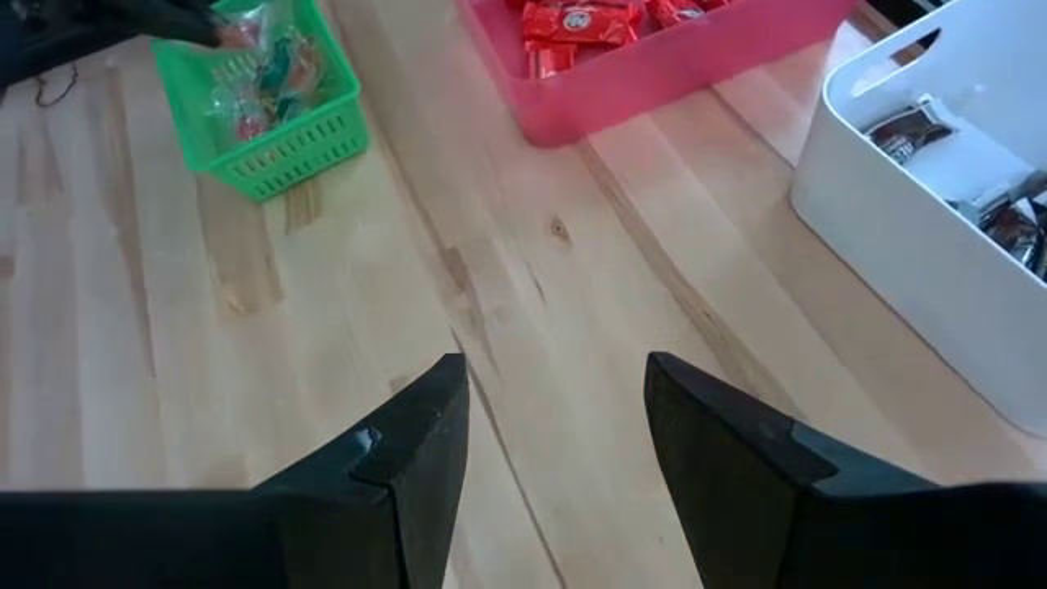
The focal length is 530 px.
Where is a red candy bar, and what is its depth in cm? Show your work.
Location: (550, 56)
Opposite edges: (529, 59), (573, 59)
Apparent span = 573 - 529 = 44 px
True span ≈ 3.1 cm
Distance from the camera = focal length · true span / apparent span = 530 · 3.1 / 44 = 37.3 cm
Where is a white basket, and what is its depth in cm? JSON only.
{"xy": [951, 280], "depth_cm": 22.9}
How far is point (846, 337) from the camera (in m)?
0.28
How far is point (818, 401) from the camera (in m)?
0.26
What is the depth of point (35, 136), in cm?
42.9
